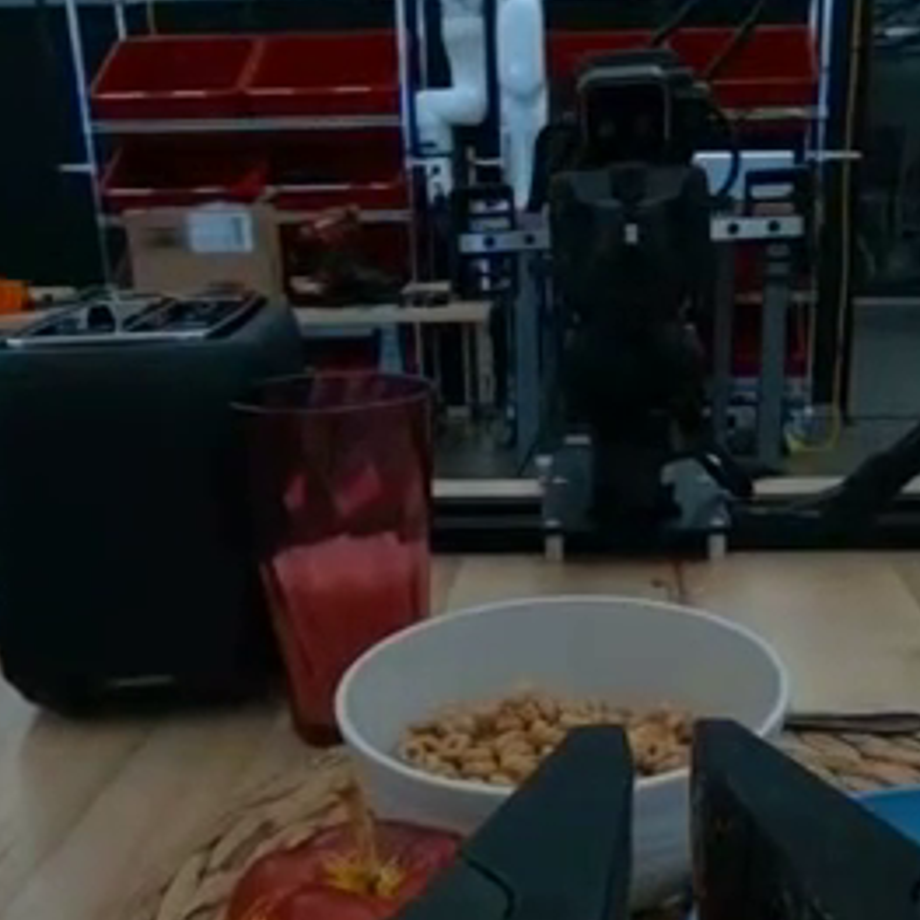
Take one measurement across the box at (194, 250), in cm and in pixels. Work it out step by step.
Physical size: about 36.4 cm
Edges: (131, 250), (278, 250)
Size in the image = 278 - 131 = 147 px
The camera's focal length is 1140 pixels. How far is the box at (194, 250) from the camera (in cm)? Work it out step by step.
Depth = focal length * physical size / size in the image = 1140 * 36.4 / 147 = 282.3 cm
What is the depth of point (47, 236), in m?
4.36
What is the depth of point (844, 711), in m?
0.54
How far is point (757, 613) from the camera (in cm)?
66.2
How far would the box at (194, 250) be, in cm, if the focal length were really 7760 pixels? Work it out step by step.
Depth = focal length * physical size / size in the image = 7760 * 36.4 / 147 = 1921.5 cm
